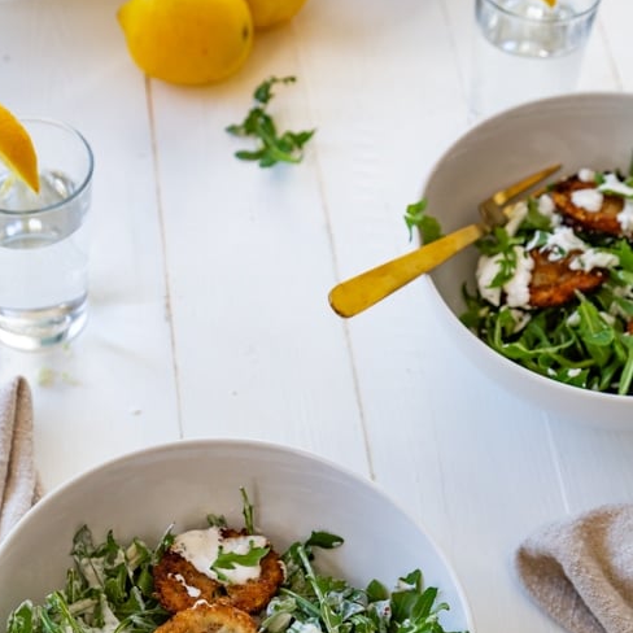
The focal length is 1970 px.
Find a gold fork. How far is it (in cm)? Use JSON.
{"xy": [429, 253], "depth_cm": 88.9}
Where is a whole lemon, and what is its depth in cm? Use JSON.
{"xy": [187, 27], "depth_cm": 101.4}
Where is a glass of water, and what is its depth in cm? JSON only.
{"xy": [30, 235], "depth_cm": 91.3}
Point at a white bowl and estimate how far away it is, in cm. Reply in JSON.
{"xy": [284, 522], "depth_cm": 81.6}
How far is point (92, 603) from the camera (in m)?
0.79
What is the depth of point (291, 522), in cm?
81.5
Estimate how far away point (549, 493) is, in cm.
87.9
